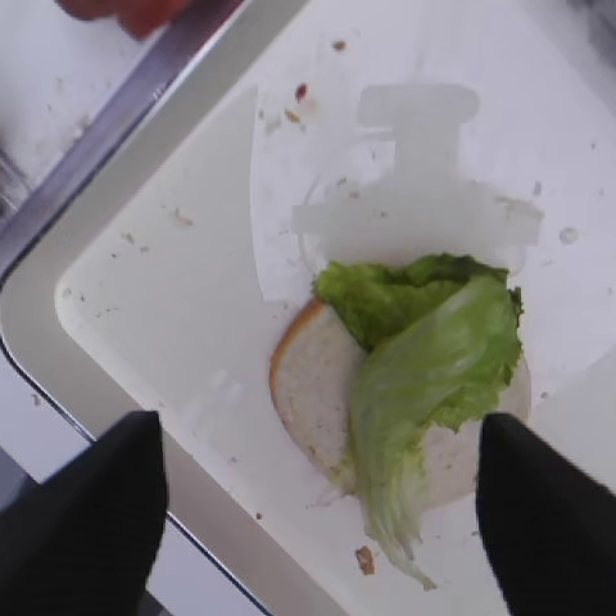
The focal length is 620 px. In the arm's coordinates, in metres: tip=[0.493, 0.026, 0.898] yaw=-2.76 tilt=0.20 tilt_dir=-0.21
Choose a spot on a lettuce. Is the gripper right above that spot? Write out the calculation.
Lettuce: pixel (435, 361)
Going straight down, the gripper lands at: (369, 311)
Offset right in the picture ≈ 0.023 m
Offset up in the picture ≈ -0.008 m
Picture right, in the arm's axes = (cos(yaw), sin(yaw)) = (cos(-2.76), sin(-2.76)) = (-0.928, -0.372)
Picture up, in the arm's axes = (-sin(yaw), cos(yaw)) = (0.372, -0.928)
Move = offset right × picture right + offset up × picture up = 0.023 × (-0.928, -0.372) + (-0.008) × (0.372, -0.928) = (-0.024, -0.001) m
Target = tip + move = (0.493, 0.026) + (-0.024, -0.001) = (0.469, 0.025) m
Distance to move = √((-0.024)² + (-0.001)²) = 0.024 m
Lined up (within 0.02 m)? 0.024 ≥ 0.02, so no
